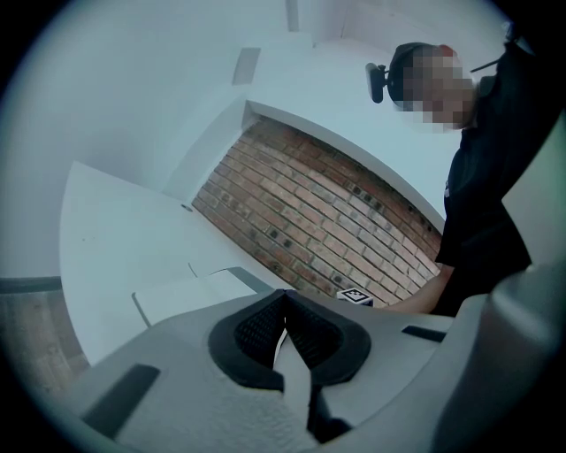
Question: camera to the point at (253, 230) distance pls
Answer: 625 millimetres or so.

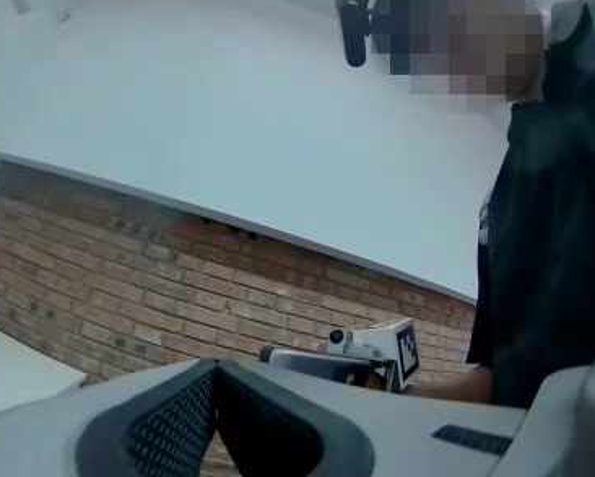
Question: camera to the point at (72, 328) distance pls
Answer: 573 millimetres or so.

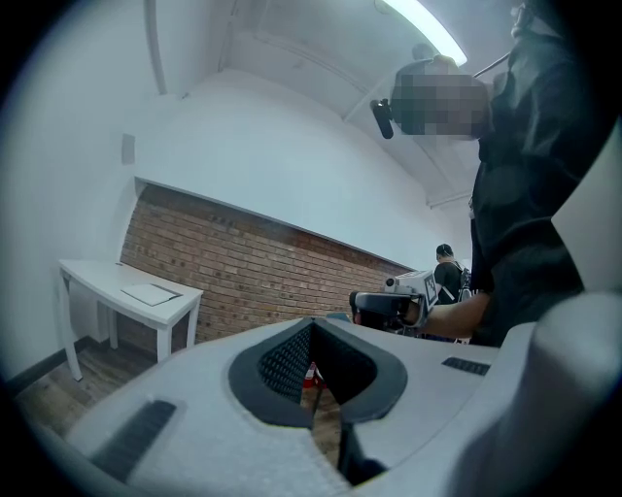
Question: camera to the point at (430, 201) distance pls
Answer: 2416 millimetres or so.

